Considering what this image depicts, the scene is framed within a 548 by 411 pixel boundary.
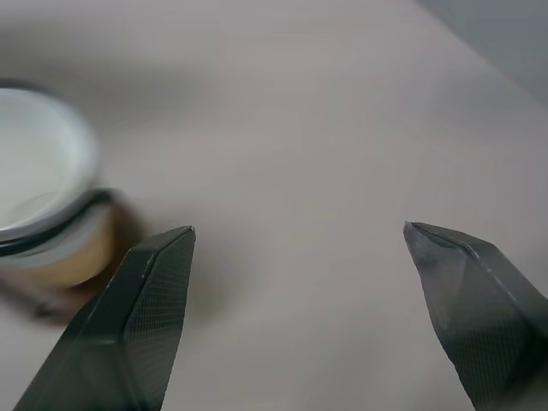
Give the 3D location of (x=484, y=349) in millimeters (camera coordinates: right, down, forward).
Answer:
(43, 29, 67)

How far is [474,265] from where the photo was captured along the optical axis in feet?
0.228

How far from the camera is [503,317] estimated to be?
62 millimetres

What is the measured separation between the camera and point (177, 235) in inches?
3.47

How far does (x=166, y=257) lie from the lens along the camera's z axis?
76 mm

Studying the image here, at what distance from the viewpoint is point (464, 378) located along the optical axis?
0.238ft

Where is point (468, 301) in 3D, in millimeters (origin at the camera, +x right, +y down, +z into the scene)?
(42, 20, 71)

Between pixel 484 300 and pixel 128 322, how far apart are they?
0.223 feet

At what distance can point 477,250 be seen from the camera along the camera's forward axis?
0.236 ft

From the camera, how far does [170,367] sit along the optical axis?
77 millimetres

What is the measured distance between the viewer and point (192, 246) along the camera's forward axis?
99 mm

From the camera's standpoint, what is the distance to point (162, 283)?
0.073 meters

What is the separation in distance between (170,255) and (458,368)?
7.0cm

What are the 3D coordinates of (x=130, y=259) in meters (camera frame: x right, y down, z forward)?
(-0.030, 0.011, 0.072)
